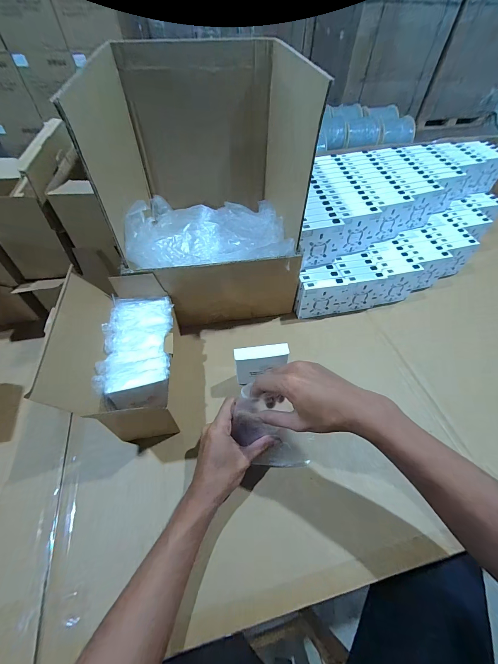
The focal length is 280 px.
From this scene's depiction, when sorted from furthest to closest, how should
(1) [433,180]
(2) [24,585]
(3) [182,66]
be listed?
(1) [433,180] → (3) [182,66] → (2) [24,585]

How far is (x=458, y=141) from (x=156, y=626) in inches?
44.34

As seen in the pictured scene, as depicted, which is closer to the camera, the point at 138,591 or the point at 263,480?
the point at 138,591

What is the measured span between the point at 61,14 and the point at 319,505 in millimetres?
2799

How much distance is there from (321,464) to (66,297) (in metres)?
0.434

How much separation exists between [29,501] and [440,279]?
85.5 centimetres

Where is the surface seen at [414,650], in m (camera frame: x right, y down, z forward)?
(0.198, 0.383, 0.332)

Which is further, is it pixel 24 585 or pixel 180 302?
pixel 180 302

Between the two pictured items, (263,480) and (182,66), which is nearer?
(263,480)

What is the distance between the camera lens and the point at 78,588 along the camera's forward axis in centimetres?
32.4

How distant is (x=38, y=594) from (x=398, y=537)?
17.20 inches

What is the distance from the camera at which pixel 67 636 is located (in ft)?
0.985

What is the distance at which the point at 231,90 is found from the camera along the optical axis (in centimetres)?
52.5

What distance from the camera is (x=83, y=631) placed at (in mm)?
303

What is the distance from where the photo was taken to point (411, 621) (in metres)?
0.344

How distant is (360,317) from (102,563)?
57.9 cm

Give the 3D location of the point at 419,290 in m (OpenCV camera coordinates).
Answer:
(0.395, -0.097, 0.642)

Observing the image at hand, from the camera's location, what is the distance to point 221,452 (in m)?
0.356

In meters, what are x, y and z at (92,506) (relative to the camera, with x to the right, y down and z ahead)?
(-0.212, 0.236, 0.375)

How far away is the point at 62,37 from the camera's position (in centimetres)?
175.3

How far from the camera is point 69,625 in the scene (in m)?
0.304

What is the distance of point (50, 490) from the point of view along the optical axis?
15.09 inches

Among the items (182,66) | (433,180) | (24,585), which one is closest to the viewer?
(24,585)
